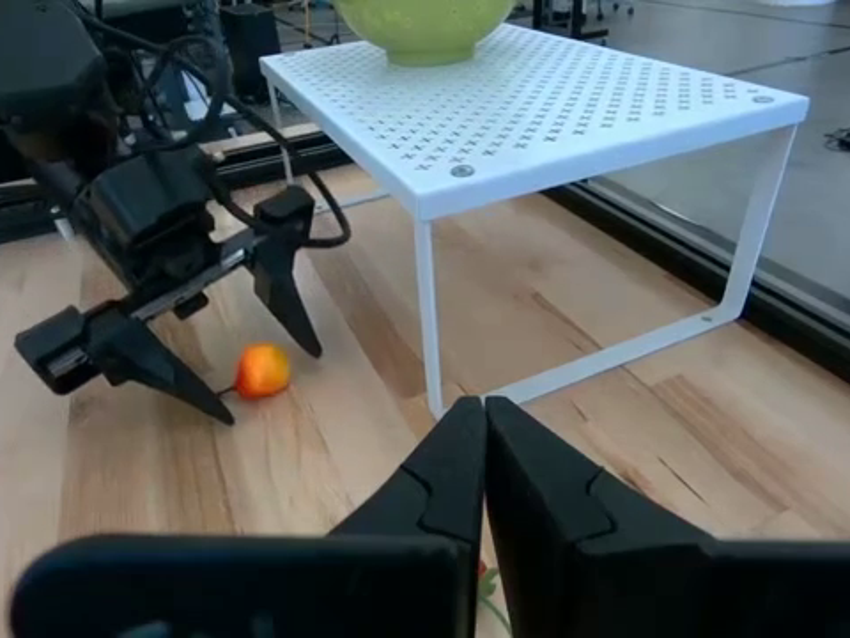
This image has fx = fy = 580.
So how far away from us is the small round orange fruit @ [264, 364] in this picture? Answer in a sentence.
The distance between the lens and the small round orange fruit @ [264, 364] is 32.9 centimetres.
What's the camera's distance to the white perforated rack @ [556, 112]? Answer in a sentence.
The white perforated rack @ [556, 112] has a depth from the camera of 29.8 centimetres.
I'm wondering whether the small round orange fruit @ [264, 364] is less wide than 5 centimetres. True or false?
true
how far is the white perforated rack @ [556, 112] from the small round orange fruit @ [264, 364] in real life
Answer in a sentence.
The distance of the small round orange fruit @ [264, 364] from the white perforated rack @ [556, 112] is about 21.1 centimetres.
